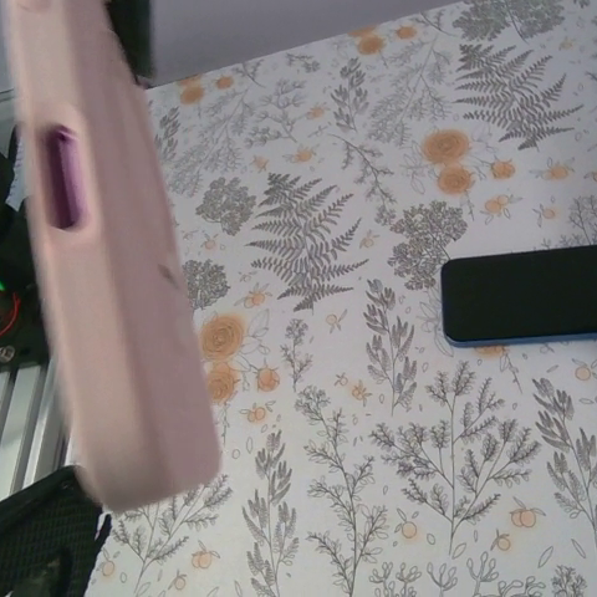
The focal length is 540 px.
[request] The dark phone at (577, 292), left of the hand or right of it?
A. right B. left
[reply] A.
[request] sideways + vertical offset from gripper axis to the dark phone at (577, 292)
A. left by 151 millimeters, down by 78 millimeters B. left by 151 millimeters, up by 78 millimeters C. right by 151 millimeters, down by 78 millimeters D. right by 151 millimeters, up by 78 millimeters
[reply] C.
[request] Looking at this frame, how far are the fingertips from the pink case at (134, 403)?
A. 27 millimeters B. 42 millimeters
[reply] B.
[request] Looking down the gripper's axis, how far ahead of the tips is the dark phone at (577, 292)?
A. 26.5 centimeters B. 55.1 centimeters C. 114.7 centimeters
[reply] A.
